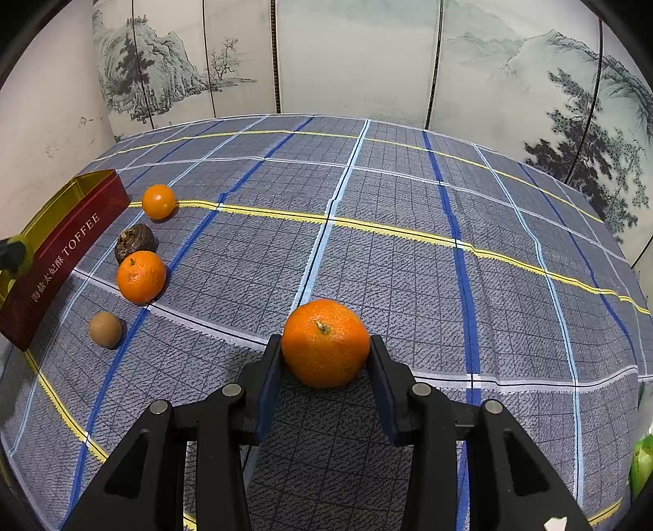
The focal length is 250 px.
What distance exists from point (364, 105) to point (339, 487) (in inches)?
33.31

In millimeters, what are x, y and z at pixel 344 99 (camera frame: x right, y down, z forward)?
(63, -556, 639)

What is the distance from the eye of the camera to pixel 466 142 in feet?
1.213

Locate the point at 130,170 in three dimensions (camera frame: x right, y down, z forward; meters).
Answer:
(-0.336, -0.186, 0.310)

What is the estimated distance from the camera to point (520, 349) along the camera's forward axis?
0.120 m

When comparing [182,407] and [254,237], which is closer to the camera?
[182,407]

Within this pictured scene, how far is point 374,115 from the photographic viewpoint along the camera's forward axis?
2.156ft

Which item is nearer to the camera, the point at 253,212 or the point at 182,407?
the point at 182,407

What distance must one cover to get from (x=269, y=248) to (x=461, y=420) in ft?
0.511

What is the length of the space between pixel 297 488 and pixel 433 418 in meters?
0.072

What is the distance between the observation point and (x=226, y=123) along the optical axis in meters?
0.417

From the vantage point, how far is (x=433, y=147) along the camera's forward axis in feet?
1.058

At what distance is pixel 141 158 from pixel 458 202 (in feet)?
1.706

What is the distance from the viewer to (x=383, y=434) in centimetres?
9.9

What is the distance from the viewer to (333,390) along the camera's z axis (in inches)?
4.48

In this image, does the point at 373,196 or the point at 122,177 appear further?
the point at 122,177

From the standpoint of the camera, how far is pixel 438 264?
6.54 inches
